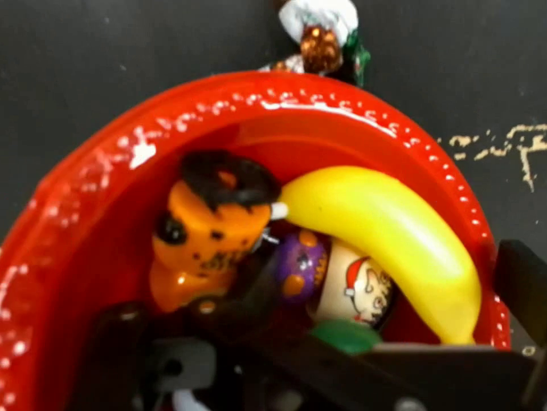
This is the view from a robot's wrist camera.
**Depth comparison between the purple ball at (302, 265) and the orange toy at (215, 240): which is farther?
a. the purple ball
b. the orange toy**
a

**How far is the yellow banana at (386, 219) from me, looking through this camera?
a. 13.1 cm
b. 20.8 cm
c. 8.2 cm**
a

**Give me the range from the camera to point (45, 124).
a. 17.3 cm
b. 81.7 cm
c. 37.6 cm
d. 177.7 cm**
a

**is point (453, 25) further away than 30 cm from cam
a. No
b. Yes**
a

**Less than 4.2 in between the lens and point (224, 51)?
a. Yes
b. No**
b

